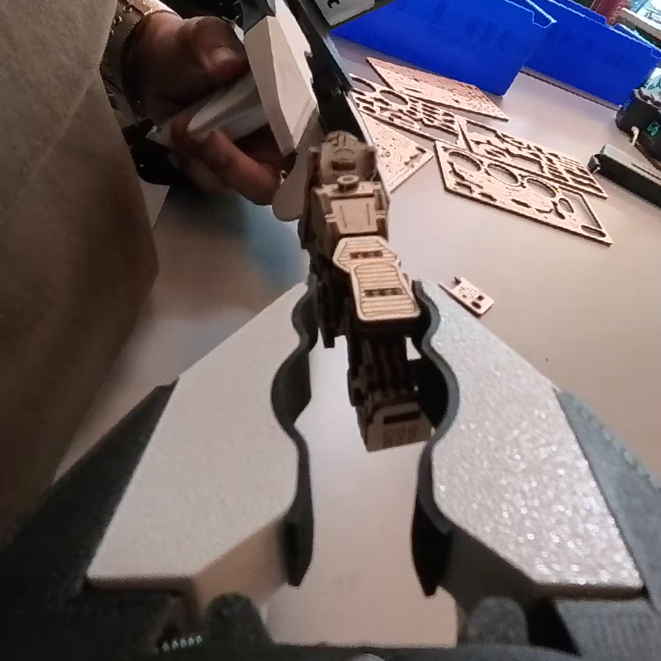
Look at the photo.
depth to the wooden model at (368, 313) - 12.2cm
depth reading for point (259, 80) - 19.3cm
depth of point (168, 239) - 27.2cm
